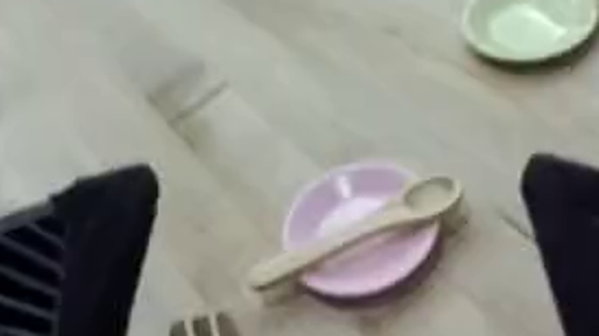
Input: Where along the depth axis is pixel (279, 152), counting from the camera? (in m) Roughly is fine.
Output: About 0.46 metres
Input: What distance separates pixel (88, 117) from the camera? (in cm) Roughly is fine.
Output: About 53 centimetres
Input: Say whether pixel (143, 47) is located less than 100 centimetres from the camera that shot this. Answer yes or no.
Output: Yes
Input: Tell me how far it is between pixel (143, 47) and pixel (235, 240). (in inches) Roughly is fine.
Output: About 8 inches
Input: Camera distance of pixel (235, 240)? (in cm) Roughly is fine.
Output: About 42 centimetres
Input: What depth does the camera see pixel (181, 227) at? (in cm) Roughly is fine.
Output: About 44 centimetres
